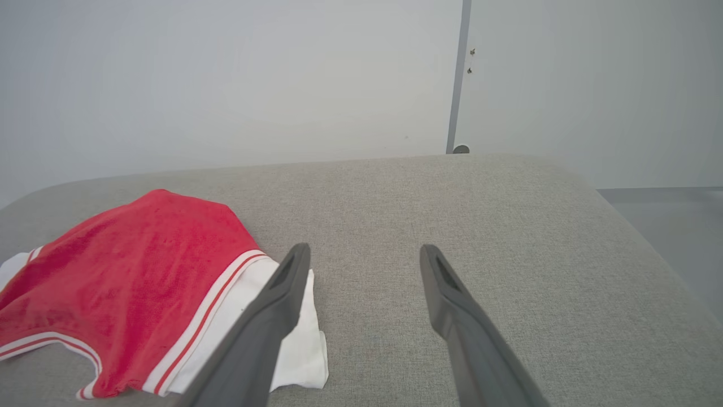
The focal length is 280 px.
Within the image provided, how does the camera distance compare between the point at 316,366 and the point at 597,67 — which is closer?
the point at 316,366

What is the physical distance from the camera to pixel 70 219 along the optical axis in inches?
16.82

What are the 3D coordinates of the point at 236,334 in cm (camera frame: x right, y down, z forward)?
(-3.1, 3.4, 7.0)

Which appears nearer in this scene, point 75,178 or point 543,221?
point 543,221

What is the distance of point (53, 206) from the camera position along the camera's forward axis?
475 millimetres

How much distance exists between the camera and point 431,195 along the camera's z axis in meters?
0.40

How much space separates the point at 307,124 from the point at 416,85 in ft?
0.86

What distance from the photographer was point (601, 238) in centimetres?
32.4

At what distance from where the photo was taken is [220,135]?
679mm

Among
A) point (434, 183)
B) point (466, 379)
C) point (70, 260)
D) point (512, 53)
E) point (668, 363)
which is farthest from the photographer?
point (512, 53)

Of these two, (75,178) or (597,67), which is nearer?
(597,67)

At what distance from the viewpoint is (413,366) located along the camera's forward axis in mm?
227

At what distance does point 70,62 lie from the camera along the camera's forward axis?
0.57 meters

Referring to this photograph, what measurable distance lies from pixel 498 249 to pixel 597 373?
13.5cm

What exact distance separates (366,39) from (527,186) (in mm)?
414

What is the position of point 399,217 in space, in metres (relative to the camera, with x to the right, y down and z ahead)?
(0.050, 0.019, 0.360)

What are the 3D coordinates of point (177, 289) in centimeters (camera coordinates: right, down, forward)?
(-17.3, 8.2, 26.1)

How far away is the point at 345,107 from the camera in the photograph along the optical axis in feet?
2.11

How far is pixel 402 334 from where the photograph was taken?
0.804ft

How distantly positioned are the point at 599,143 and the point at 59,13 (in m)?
1.29

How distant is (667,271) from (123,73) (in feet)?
3.19

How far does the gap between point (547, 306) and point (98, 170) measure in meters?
1.02

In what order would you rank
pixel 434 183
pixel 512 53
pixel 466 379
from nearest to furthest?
1. pixel 466 379
2. pixel 434 183
3. pixel 512 53
